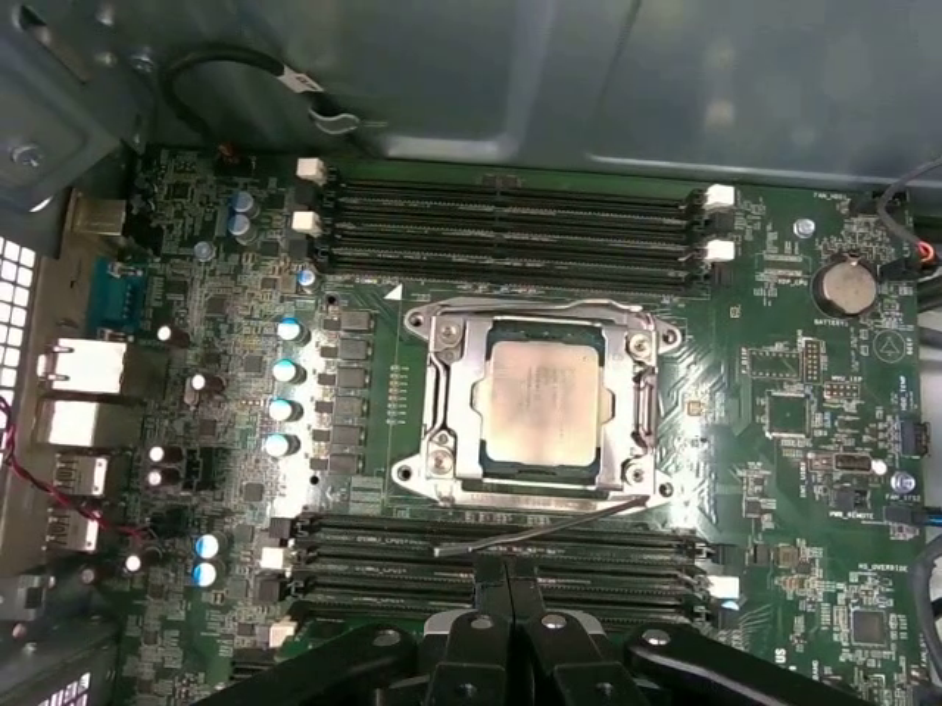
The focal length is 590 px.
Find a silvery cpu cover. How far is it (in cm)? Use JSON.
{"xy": [459, 386], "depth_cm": 20.7}
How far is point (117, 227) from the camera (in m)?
0.19
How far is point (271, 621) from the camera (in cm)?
20.2
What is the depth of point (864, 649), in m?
0.20
